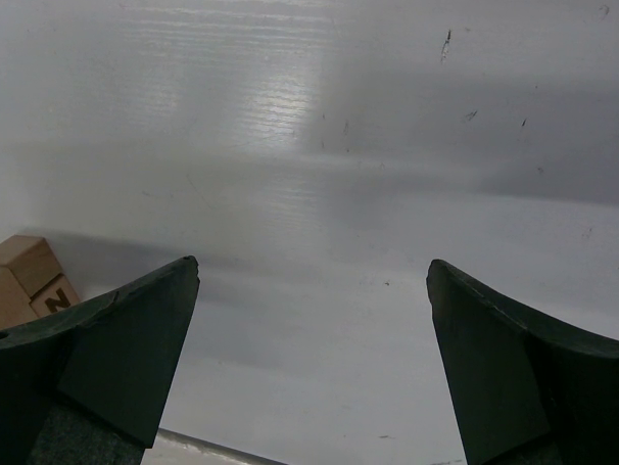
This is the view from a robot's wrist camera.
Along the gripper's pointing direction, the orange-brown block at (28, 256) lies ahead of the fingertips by 6.7 cm.
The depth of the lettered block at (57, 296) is 28.8 cm.
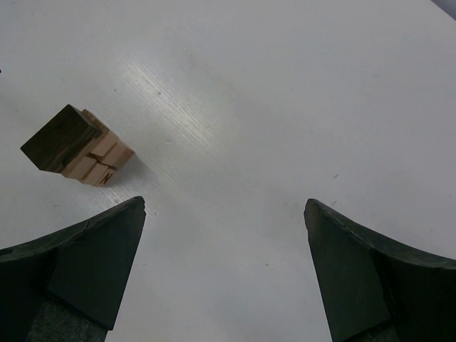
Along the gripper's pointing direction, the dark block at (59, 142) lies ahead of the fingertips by 9.7 cm.
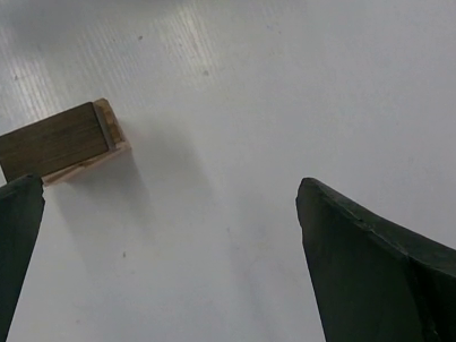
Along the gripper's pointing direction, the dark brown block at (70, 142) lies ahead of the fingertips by 6.9 cm.
